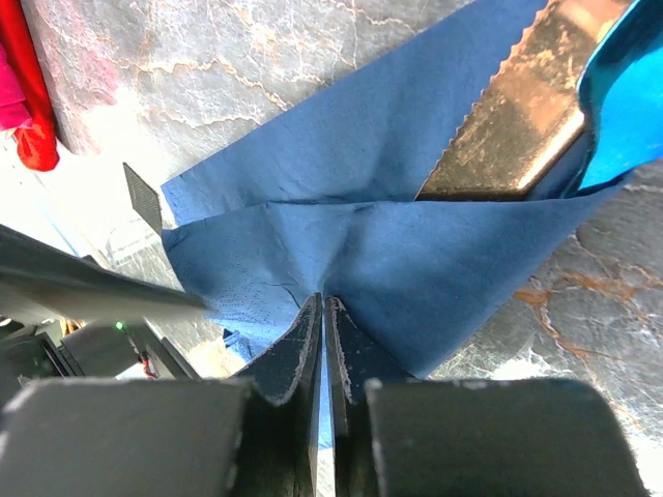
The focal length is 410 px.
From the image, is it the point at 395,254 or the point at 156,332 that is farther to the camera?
the point at 156,332

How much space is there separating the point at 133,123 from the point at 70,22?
0.058 meters

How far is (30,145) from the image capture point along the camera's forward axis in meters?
0.297

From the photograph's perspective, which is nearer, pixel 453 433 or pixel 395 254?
pixel 453 433

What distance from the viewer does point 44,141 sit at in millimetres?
296

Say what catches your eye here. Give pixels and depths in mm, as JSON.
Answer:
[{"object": "utensils", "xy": [622, 104], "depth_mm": 63}]

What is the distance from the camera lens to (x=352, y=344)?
10.0 cm

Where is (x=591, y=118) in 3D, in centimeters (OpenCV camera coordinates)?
(4.4, -2.2, 6.7)

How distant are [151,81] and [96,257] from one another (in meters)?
0.325

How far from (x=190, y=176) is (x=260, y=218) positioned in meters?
0.057

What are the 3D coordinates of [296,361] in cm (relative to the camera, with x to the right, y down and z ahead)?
(-0.7, 2.5, 8.9)

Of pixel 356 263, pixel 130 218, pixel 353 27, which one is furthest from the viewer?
pixel 130 218

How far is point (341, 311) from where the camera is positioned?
12.5 centimetres

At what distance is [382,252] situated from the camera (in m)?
0.110

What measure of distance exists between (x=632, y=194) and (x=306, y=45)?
0.082 meters

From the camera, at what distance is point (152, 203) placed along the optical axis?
9.39 inches

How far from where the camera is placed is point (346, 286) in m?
0.129

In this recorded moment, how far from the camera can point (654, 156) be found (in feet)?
0.216
